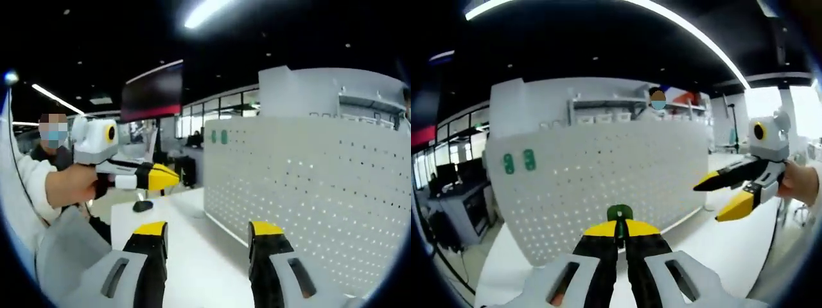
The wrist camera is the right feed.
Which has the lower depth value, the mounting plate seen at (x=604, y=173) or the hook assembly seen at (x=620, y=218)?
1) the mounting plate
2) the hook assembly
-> 2
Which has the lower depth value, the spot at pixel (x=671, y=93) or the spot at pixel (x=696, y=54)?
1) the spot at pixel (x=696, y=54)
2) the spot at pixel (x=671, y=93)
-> 1
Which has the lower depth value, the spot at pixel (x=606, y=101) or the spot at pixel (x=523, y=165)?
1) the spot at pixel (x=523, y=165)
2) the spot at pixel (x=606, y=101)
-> 1
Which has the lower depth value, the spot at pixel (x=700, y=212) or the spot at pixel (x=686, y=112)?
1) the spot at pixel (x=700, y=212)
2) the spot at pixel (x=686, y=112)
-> 1
